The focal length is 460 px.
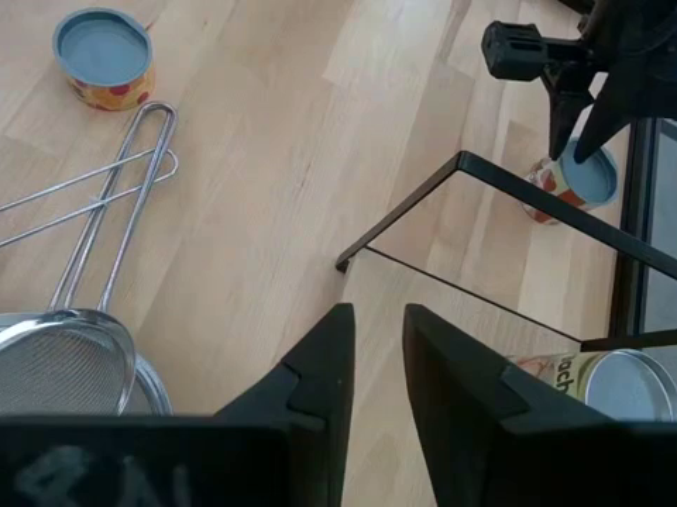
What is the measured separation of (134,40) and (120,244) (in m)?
0.151

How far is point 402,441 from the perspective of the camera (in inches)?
11.62

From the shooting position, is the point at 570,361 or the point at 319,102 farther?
the point at 319,102

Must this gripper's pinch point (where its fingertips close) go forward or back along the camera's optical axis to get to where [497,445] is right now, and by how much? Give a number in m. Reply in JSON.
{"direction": "back", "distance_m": 0.049}

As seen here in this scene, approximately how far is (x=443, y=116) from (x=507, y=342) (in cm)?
22.1

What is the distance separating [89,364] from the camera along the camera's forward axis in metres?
0.250

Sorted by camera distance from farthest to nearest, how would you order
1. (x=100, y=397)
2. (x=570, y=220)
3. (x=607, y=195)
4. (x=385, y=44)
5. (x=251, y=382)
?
(x=385, y=44)
(x=607, y=195)
(x=251, y=382)
(x=100, y=397)
(x=570, y=220)

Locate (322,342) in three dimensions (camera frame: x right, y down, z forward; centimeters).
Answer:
(-0.3, 1.6, 8.2)

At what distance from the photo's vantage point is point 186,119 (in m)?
0.359

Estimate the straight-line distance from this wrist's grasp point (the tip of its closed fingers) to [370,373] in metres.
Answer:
0.202

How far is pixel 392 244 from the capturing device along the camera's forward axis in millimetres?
384

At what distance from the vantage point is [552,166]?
39.5 centimetres

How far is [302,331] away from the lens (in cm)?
34.2

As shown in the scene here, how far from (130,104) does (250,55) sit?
0.363ft

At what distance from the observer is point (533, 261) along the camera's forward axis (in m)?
0.423

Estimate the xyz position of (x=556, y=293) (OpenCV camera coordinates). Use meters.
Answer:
(0.202, 0.037, 0.421)

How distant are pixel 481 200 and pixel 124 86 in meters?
0.310

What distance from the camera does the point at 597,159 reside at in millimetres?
403

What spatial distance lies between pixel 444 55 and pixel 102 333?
1.299 ft

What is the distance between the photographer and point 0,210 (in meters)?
0.300

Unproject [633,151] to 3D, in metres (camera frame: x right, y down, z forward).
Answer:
(0.320, -0.111, 0.491)

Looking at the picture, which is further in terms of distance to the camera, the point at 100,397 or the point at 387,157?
the point at 387,157

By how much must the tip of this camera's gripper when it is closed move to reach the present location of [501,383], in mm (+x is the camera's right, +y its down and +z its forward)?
(14, 1, -42)

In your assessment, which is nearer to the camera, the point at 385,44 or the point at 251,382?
the point at 251,382

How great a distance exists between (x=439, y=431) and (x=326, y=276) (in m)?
0.279

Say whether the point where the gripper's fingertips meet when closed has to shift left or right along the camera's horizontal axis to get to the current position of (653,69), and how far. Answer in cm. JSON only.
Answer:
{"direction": "right", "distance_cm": 17.1}

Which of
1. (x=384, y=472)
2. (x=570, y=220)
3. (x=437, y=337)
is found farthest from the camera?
(x=384, y=472)
